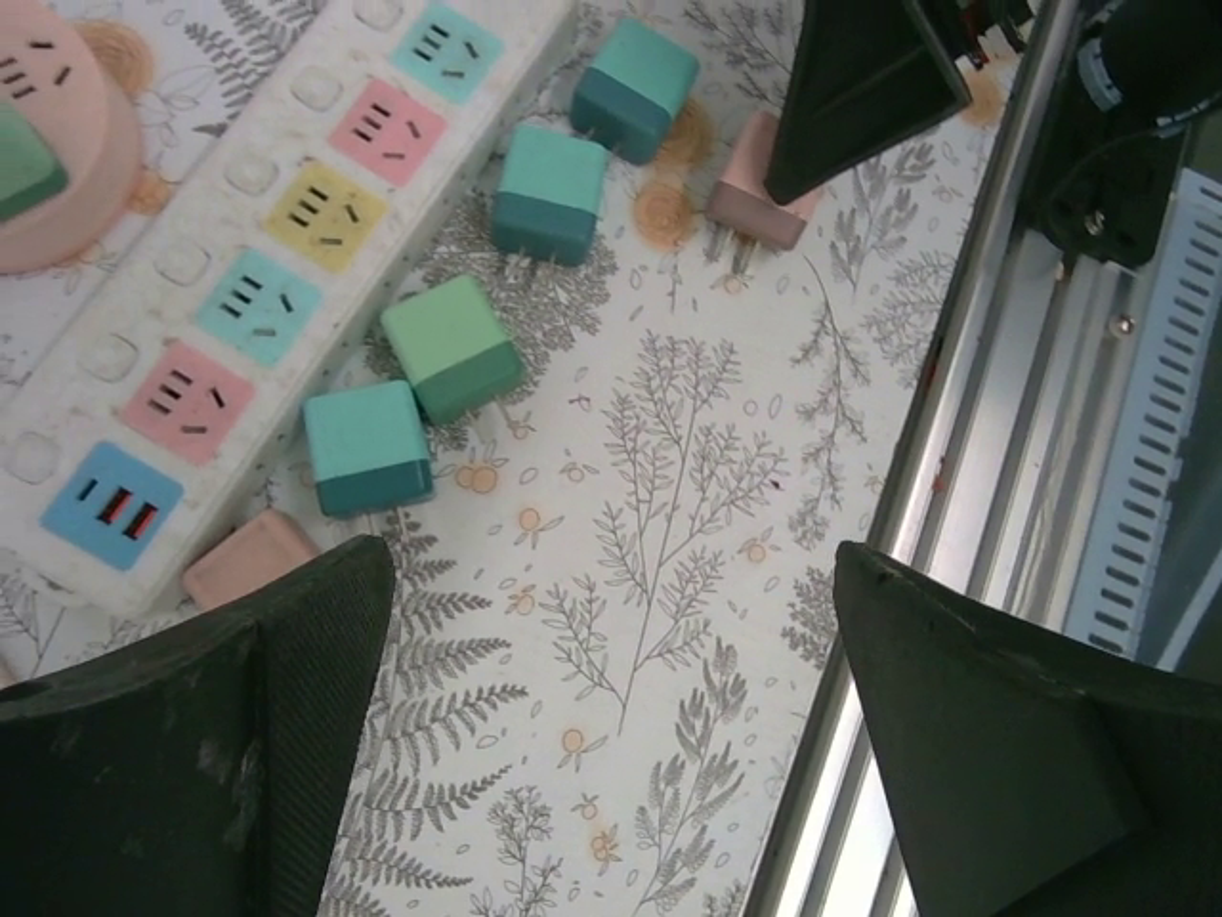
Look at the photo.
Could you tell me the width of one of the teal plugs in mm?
~41 mm
